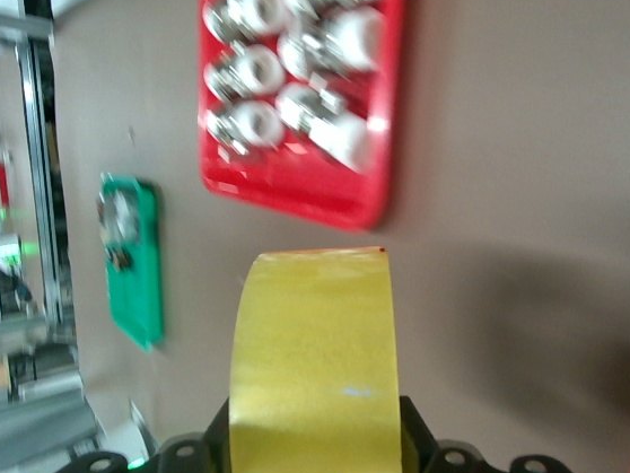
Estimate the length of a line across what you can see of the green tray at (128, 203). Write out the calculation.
True size ~ 33.2 cm
Opposite edges: (126, 177), (135, 341)
Size in the image = sqrt((135 - 126)**2 + (341 - 177)**2) = 164 px
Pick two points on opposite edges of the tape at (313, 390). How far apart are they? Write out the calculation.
True size ~ 5.1 cm
Opposite edges: (231, 391), (397, 385)
Size in the image = sqrt((397 - 231)**2 + (391 - 385)**2) = 166 px
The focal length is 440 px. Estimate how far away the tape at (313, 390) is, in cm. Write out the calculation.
Depth = focal length * true size / size in the image = 440 * 5.1 / 166 = 13.5 cm
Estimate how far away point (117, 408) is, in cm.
120.1
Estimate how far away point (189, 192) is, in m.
0.680
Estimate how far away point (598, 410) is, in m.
0.269
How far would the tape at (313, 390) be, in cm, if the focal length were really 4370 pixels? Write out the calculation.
Depth = focal length * true size / size in the image = 4370 * 5.1 / 166 = 134.3 cm
